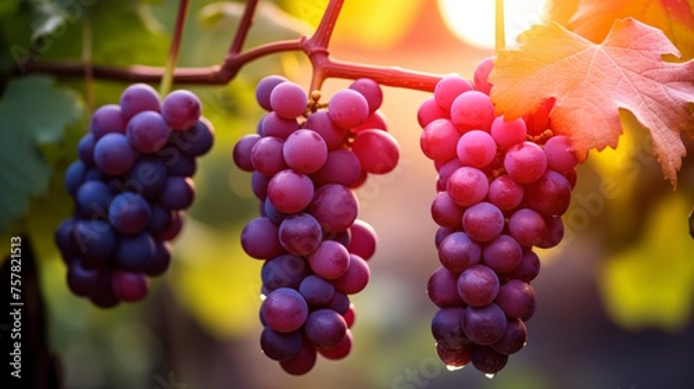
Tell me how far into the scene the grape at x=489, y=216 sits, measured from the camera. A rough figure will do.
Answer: Depth: 56 centimeters.
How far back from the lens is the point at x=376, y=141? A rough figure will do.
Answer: I'd estimate 62 centimeters.
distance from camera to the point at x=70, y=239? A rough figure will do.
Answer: The point at x=70, y=239 sits about 71 centimeters away.
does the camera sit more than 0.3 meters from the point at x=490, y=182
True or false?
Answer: True
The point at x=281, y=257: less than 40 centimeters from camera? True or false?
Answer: False
